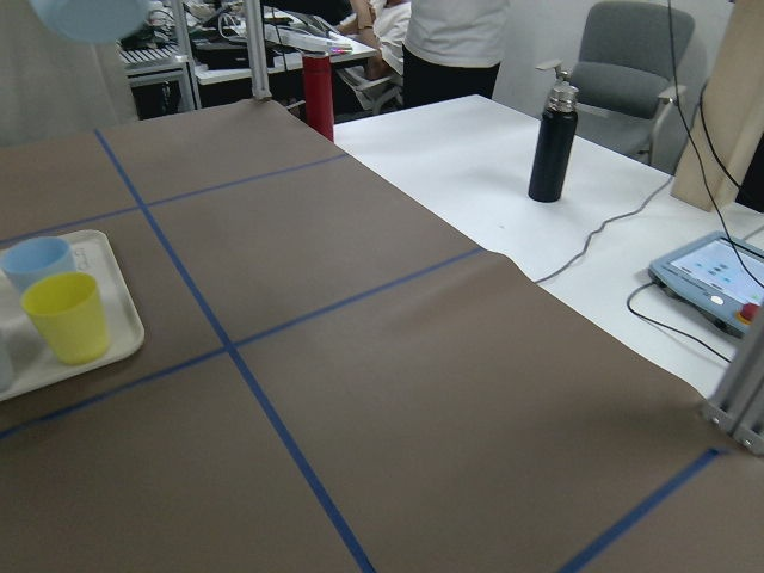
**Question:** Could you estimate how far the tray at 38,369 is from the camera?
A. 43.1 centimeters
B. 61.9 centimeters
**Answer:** B

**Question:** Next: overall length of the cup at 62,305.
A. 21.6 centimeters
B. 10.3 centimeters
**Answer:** B

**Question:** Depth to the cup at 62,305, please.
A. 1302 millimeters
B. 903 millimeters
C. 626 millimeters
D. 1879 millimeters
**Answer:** C

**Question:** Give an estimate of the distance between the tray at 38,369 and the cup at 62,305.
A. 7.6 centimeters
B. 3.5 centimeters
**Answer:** A

